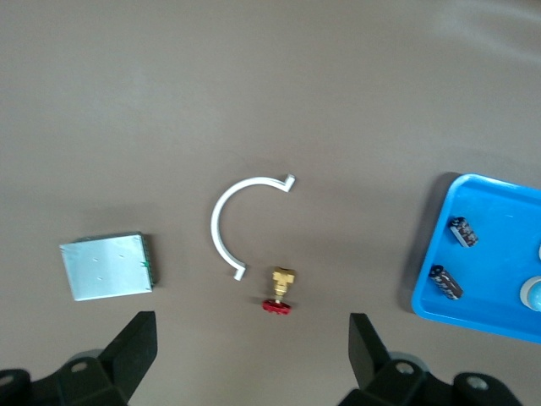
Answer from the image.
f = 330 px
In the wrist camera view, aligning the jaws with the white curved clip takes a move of 0.015 m to the right and 0.066 m up.
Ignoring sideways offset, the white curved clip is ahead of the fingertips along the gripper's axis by 0.373 m.
